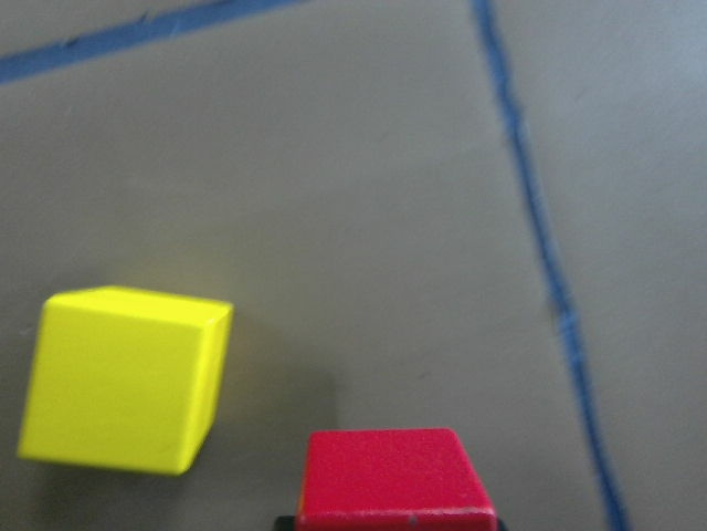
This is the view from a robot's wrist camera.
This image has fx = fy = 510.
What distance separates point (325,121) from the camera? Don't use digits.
Twenty-one centimetres.
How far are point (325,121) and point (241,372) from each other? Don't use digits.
Eleven centimetres.
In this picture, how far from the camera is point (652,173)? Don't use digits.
Twenty-three centimetres.
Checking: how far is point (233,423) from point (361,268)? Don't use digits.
Eight centimetres.
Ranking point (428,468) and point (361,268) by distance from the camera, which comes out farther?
Point (361,268).
